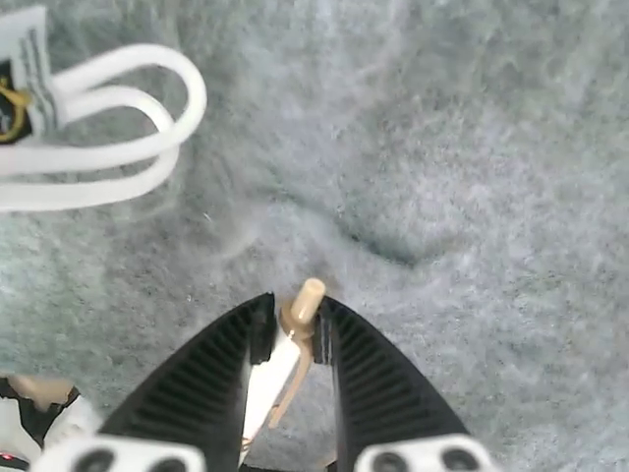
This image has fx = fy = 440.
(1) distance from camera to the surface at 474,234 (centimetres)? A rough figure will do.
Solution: 19 cm
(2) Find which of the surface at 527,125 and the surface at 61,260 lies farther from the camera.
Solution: the surface at 61,260
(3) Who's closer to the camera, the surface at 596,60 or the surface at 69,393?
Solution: the surface at 596,60
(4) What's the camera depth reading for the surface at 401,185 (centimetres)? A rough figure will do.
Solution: 18 cm
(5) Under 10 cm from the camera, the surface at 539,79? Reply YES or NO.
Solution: NO
